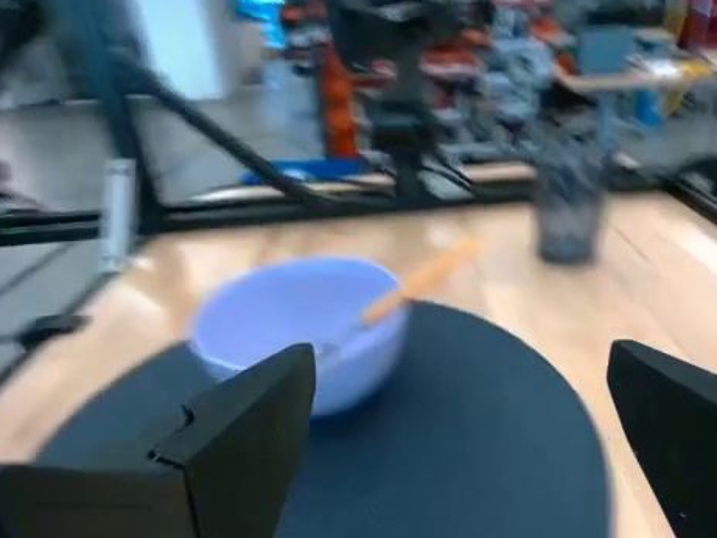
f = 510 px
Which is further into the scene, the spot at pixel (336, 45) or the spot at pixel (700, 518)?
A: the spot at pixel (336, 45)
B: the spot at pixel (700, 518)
A

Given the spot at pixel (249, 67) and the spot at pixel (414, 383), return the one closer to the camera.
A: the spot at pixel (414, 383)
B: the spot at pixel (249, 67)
A

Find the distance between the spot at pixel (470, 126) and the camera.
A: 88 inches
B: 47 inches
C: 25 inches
A

